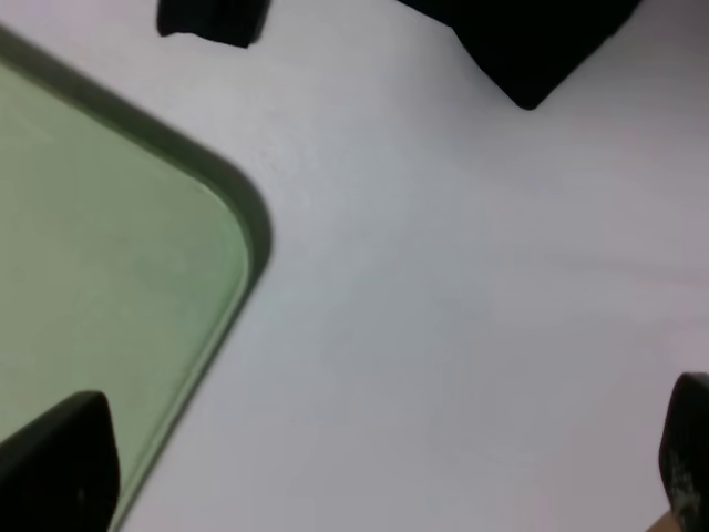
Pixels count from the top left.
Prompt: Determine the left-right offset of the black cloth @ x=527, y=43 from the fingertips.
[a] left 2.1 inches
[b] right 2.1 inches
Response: [b]

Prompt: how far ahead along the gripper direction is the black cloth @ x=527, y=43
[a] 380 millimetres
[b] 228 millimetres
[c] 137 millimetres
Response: [c]

